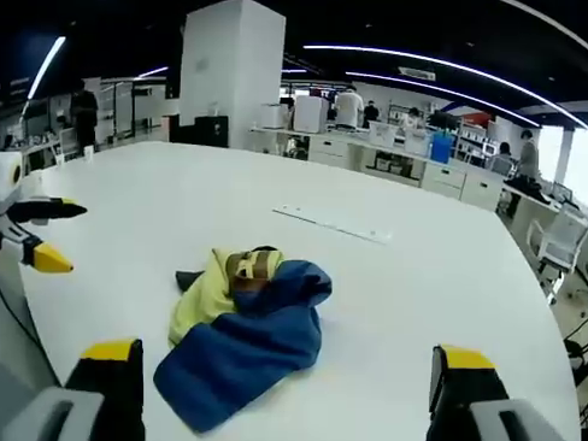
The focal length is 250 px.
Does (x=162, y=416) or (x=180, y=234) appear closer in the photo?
(x=162, y=416)

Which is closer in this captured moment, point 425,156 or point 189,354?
point 189,354

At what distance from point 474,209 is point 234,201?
3.032 feet

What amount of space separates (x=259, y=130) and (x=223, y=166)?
194.7cm

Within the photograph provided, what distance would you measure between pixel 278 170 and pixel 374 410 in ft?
2.990

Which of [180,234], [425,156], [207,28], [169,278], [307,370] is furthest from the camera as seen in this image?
[207,28]

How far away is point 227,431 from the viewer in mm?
165

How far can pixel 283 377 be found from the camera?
0.213 meters

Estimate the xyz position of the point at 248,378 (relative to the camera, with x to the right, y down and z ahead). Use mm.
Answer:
(-41, 149, 202)

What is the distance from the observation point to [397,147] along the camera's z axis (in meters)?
2.262

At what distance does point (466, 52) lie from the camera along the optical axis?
2.939 meters

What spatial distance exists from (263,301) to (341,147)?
2297 mm

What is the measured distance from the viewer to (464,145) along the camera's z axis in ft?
15.384

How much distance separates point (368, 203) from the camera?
754 mm

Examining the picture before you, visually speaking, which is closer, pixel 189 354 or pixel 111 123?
pixel 189 354

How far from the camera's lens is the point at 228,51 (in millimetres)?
2429

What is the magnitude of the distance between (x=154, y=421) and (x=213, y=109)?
3.087m

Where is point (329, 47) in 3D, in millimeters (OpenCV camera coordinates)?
(778, -3617, 4377)

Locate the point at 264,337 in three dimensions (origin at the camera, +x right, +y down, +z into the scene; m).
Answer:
(-0.029, 0.118, 0.235)

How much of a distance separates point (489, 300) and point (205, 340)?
48.0cm

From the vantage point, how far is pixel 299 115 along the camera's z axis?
2.469 metres

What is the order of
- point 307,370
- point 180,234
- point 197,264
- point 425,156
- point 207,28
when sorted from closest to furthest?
point 307,370 → point 197,264 → point 180,234 → point 425,156 → point 207,28

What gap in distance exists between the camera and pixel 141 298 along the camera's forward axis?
0.305m
